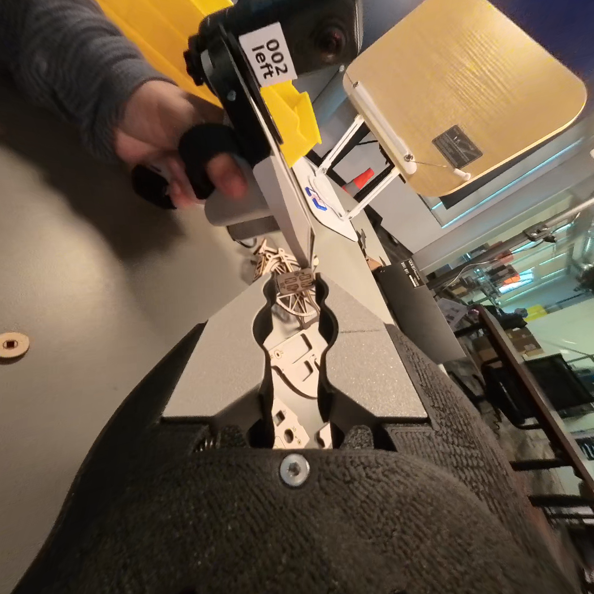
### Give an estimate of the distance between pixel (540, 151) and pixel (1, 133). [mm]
They're about 5673 mm apart.

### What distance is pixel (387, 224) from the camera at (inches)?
That's 169.9 in.

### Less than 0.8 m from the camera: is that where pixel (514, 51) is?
Yes

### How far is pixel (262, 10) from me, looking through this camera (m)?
0.157 m from the camera.

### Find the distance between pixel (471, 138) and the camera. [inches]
I'd say 15.1 in.

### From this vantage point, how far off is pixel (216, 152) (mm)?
Approximately 143 mm.

